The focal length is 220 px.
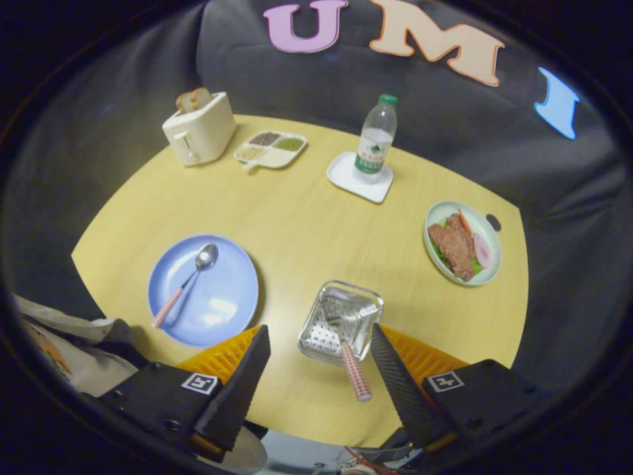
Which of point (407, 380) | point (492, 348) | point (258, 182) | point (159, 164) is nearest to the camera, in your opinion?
point (407, 380)

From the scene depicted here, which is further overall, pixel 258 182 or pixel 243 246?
pixel 258 182

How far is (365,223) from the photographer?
1.289 feet

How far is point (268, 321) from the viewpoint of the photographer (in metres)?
0.303

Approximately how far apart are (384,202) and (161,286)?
470mm

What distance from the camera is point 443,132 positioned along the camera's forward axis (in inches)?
17.58

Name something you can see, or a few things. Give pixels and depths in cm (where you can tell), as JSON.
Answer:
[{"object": "blue plate", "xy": [222, 310], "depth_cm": 30.4}, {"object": "toaster", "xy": [200, 128], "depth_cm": 38.1}, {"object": "water bottle", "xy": [376, 136]}, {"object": "spoon", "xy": [186, 284], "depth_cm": 31.9}, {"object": "yellow table", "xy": [301, 218], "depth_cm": 40.2}, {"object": "square black-and-white marker", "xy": [200, 382], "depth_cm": 5.9}]

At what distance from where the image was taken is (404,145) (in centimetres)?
54.4

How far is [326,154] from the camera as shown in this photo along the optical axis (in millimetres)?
499

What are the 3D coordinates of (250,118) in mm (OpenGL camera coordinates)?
(-237, 482, -626)

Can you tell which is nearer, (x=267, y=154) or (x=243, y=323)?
(x=243, y=323)

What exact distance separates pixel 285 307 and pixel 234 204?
0.855 ft

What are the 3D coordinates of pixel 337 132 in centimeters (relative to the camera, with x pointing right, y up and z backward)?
(5.9, 34.9, -55.8)

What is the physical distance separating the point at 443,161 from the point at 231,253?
2.012 feet

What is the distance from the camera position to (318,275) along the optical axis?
13.54 inches

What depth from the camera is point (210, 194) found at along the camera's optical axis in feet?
1.439

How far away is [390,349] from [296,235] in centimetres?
29.8

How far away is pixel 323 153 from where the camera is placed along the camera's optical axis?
50.2 cm
